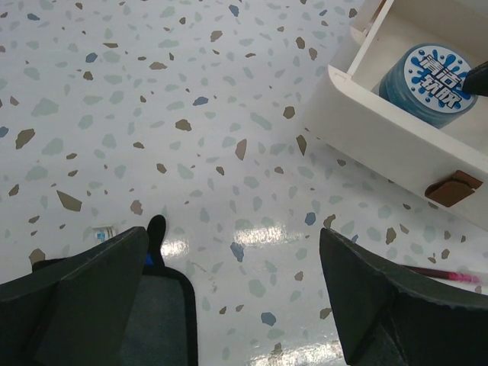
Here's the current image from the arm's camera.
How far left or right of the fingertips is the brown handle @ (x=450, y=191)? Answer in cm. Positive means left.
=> -16.6
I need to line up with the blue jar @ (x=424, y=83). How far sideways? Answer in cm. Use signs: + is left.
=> -13.9
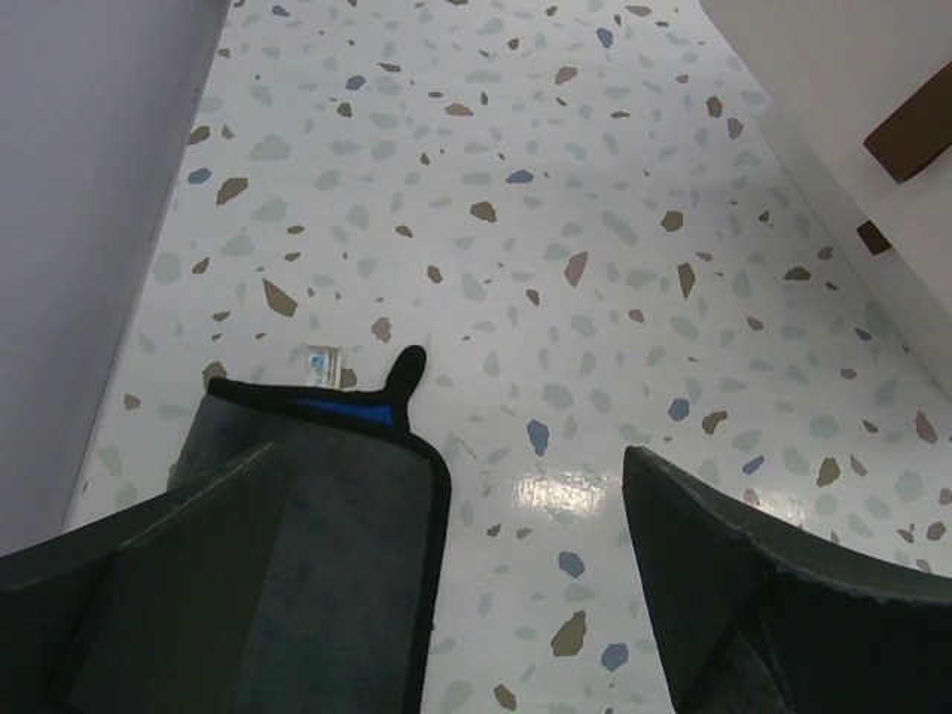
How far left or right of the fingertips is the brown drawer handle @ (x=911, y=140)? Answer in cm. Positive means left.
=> -15.4
